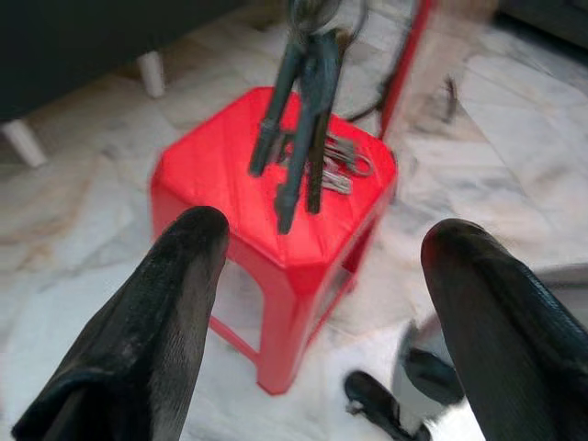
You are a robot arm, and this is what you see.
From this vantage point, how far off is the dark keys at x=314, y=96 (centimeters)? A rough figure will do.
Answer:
13 centimeters
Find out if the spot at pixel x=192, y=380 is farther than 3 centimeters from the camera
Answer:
yes
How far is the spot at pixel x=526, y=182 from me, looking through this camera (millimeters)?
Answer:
1176 millimeters
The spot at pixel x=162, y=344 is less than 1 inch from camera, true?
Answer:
no
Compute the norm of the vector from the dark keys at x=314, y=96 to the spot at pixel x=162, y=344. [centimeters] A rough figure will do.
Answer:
10 centimeters
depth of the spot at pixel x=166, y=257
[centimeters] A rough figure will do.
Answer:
7 centimeters
